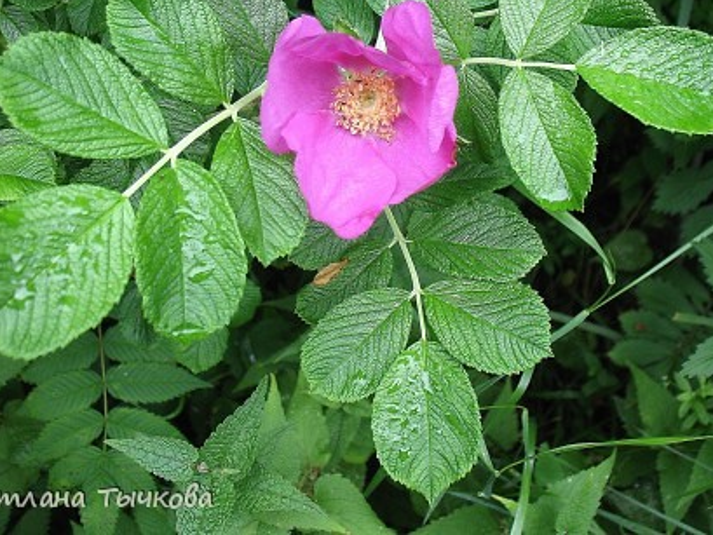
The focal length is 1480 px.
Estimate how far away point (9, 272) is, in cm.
31.5
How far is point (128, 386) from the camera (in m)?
0.49
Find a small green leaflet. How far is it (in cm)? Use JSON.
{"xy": [44, 270], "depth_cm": 31.8}
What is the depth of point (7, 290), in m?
0.31
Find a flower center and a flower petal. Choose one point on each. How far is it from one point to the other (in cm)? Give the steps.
Flower center: at (366, 103), depth ≈ 37.6 cm
Flower petal: at (339, 175), depth ≈ 35.8 cm
Difference across the image ≈ 2.0 cm
Depth difference = 37.6 - 35.8 = 1.8 cm
Total distance = sqrt(difference across the image^2 + depth difference^2) = sqrt(2.0^2 + 1.8^2) = 2.7 cm
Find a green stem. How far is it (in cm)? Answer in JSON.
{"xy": [194, 138], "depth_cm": 35.0}
